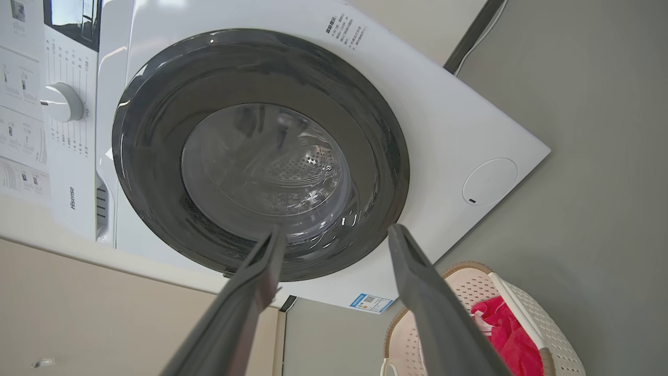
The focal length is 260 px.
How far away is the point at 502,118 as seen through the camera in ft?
1.371

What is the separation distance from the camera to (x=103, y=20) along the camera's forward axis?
33.4cm

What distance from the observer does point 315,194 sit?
0.541 meters

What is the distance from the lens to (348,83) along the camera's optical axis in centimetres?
35.1

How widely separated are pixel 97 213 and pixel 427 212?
2.272 feet

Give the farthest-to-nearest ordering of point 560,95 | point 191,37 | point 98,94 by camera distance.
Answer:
point 560,95, point 98,94, point 191,37

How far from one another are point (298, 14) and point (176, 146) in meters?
0.285

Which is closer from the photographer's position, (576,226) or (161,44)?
(161,44)

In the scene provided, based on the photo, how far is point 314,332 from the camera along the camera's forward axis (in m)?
1.201

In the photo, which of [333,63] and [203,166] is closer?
[333,63]

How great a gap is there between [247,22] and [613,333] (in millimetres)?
665

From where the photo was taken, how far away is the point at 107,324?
1.056 metres

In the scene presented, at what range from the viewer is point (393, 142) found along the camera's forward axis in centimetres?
40.4

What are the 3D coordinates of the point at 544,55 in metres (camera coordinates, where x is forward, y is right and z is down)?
(0.587, 0.502, -0.323)

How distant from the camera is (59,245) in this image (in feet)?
3.492

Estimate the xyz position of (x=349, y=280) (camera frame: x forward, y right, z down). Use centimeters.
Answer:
(66.0, 4.1, 23.3)

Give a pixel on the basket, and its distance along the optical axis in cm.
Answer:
(469, 284), 46.7 cm

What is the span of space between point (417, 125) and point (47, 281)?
157.3cm
